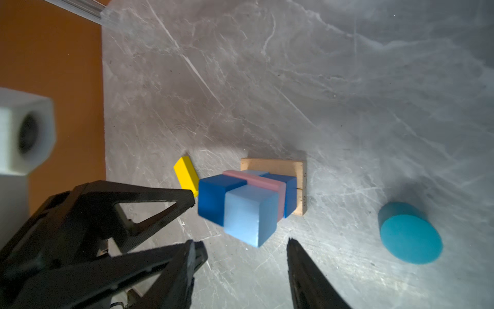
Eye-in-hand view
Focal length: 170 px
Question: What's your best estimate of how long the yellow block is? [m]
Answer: About 0.063 m

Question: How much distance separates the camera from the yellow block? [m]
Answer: About 0.276 m

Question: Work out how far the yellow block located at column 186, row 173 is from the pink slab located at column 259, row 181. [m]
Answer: About 0.167 m

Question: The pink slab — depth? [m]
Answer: About 0.145 m

